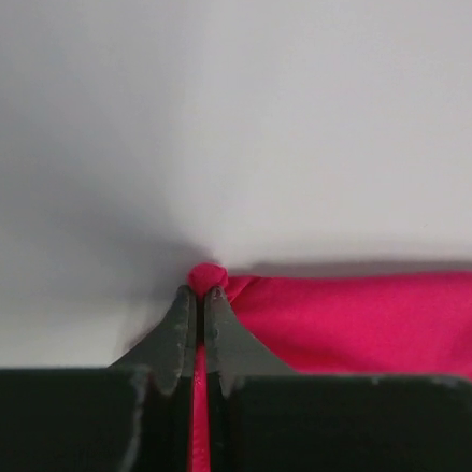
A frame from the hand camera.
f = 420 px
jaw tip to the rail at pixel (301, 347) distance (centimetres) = Not in the image.
